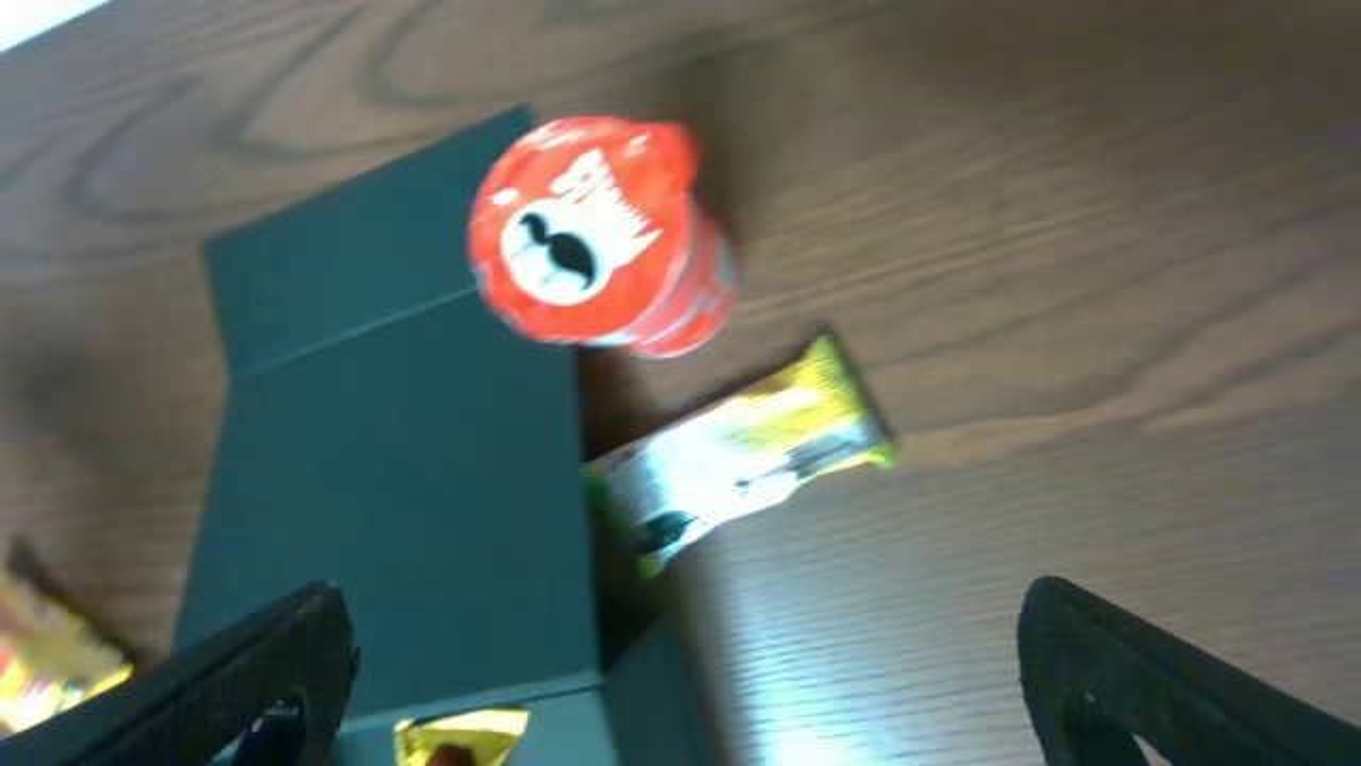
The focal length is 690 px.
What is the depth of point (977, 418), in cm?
27.5
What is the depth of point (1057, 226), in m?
0.269
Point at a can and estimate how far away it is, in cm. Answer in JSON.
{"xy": [598, 247], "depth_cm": 21.4}
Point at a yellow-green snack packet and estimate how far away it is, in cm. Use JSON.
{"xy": [719, 467], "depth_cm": 27.7}
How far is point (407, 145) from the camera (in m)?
0.341
